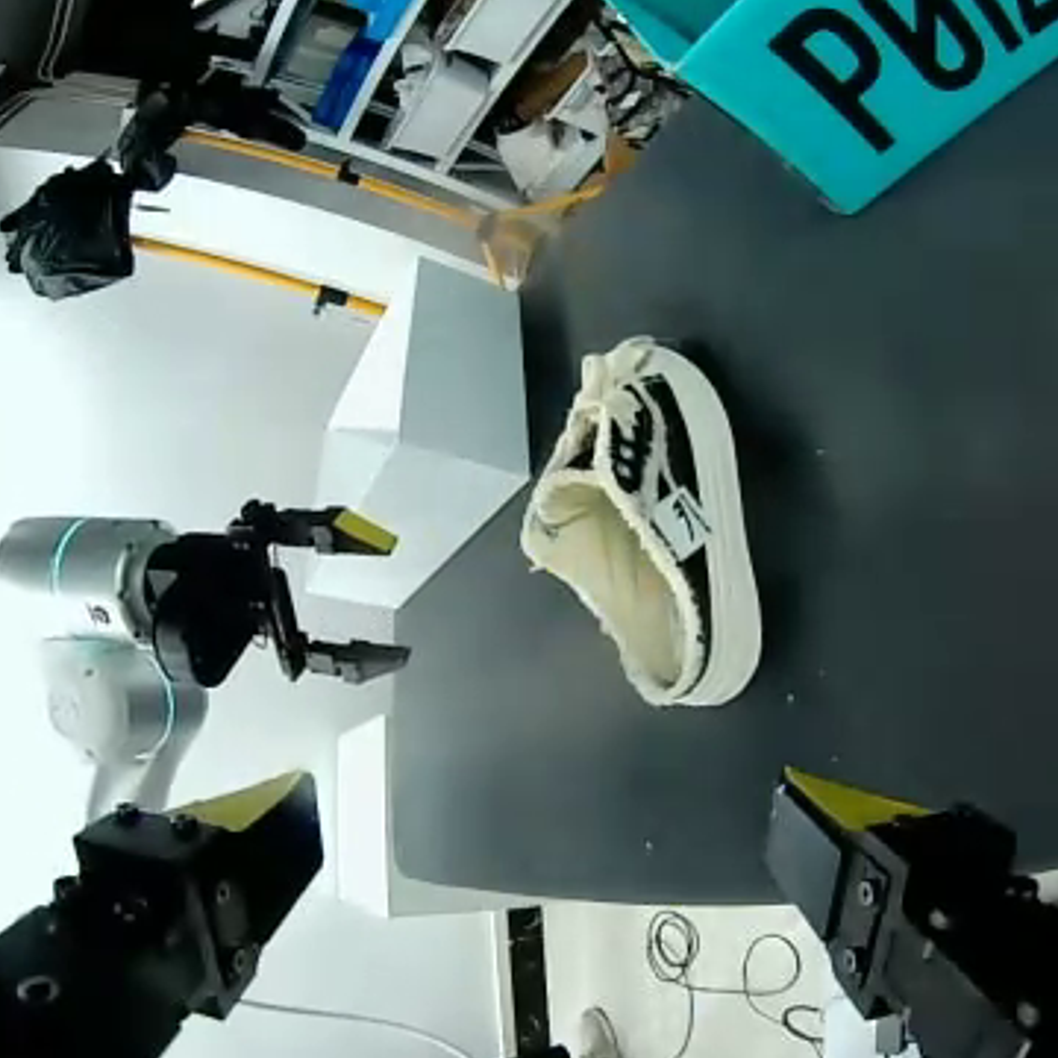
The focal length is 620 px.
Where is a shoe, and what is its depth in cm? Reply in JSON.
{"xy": [648, 542], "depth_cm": 31.7}
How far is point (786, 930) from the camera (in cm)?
100.9
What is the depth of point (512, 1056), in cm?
145.6
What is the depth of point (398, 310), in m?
0.747
